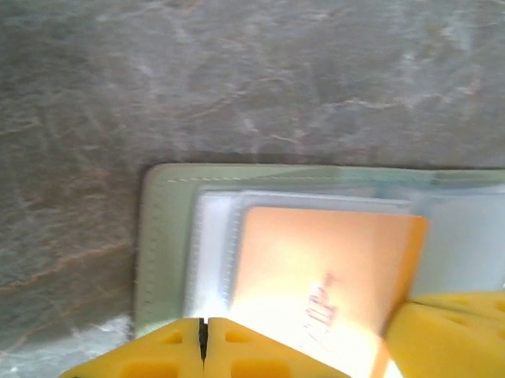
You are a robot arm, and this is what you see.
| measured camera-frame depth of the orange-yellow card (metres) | 0.113 |
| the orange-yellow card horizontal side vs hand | right |
